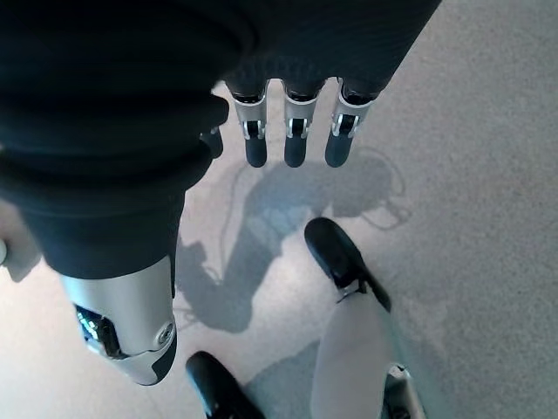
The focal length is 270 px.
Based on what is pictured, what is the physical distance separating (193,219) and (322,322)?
12.97 inches

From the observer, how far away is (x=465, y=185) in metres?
0.462

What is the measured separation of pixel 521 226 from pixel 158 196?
56.8 cm

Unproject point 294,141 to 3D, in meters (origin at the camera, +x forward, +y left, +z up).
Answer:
(0.200, -0.021, 0.058)

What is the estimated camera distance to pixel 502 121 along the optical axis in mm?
447

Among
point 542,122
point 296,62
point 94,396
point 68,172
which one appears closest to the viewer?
point 68,172

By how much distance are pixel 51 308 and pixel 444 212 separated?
0.884 meters

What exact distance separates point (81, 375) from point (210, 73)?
826 mm

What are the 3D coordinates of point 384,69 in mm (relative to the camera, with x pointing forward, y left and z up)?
(104, -44, 57)

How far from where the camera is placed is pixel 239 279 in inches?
22.11

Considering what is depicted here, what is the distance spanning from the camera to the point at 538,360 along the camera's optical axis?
0.427 m

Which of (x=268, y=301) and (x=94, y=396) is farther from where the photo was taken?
(x=94, y=396)

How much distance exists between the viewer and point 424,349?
47.2 cm

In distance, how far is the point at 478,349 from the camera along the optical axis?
1.478 feet

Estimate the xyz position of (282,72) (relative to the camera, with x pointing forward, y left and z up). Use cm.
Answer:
(9.5, -0.6, 5.1)

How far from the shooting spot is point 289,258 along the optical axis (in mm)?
538

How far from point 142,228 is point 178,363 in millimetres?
586

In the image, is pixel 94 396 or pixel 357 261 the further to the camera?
pixel 94 396

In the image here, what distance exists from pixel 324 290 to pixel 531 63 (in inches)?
19.64

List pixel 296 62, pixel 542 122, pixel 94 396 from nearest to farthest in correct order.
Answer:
1. pixel 296 62
2. pixel 542 122
3. pixel 94 396

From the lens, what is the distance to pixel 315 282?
0.525 meters

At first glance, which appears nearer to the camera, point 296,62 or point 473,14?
point 296,62

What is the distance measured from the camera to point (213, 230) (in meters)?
0.578
